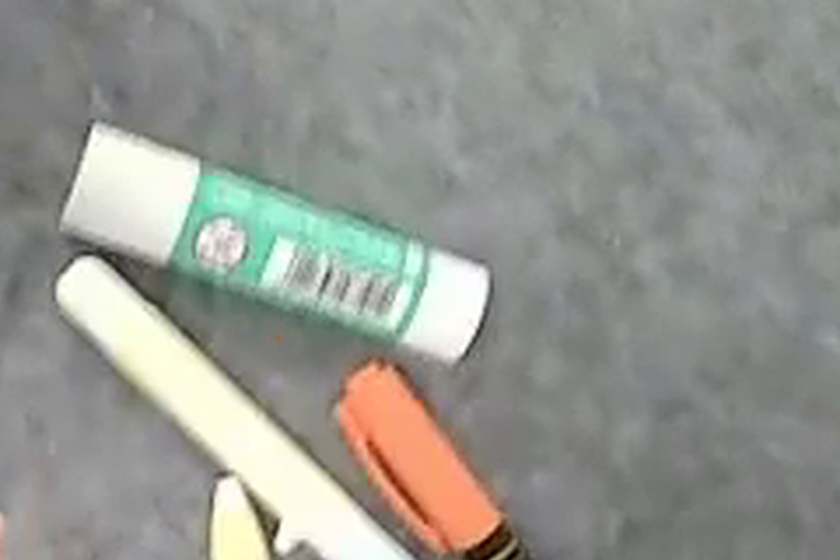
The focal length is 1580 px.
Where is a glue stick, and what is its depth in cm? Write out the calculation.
Location: (274, 246)
Endpoints: (73, 175), (481, 324)
Apparent size = √((481 - 73)² + (324 - 175)²) = 434 px
Physical size ≈ 8.4 cm
Depth = focal length · physical size / apparent size = 1580 · 8.4 / 434 = 30.6 cm
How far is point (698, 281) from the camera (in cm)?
34.8
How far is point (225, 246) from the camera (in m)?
0.30
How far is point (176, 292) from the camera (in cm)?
31.7
